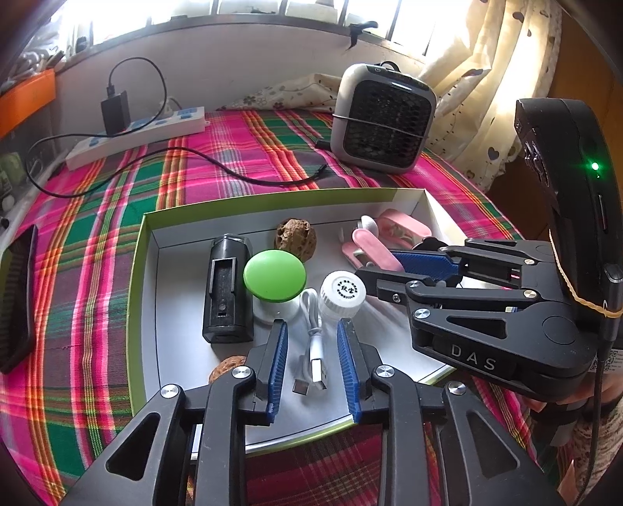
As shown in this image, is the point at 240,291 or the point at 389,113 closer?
the point at 240,291

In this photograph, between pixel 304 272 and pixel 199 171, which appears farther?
pixel 199 171

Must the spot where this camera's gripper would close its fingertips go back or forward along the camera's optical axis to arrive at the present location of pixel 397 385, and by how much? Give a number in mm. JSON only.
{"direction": "back", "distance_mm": 60}

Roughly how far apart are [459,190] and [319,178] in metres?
0.24

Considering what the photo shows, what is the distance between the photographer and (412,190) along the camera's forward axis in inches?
7.89

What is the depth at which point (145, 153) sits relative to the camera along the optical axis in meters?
0.25

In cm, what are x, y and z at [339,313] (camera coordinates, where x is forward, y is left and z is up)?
(13.7, -1.7, -2.8)

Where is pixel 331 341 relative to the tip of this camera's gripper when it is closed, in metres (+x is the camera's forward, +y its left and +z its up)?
(0.007, -0.012, -0.010)

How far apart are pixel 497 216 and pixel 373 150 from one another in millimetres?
243

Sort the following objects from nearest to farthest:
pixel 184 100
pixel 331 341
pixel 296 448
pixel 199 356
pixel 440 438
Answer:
1. pixel 440 438
2. pixel 296 448
3. pixel 199 356
4. pixel 331 341
5. pixel 184 100

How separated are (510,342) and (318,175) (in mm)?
233

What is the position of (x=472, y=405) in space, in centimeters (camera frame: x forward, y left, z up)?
(5.4, -5.1, -4.5)

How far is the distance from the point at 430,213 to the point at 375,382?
18.1 centimetres

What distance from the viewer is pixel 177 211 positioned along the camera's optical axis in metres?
0.14

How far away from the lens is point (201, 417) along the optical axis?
0.06 metres

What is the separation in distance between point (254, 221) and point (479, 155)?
2.901 ft

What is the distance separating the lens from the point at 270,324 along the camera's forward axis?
13.7cm

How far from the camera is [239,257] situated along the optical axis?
13.7 centimetres

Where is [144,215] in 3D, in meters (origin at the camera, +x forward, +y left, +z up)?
(0.129, 0.110, 0.032)

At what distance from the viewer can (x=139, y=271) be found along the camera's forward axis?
11.1 cm

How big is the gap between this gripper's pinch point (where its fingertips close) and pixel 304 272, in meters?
0.03

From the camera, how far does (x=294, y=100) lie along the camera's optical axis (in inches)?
15.25

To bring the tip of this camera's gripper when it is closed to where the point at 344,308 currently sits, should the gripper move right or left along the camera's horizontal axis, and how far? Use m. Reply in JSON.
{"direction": "right", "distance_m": 0.019}

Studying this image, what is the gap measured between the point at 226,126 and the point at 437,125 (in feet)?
2.08

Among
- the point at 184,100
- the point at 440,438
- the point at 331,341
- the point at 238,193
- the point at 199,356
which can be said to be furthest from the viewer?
the point at 184,100

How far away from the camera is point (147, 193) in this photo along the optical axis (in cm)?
19.3

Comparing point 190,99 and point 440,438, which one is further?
point 190,99
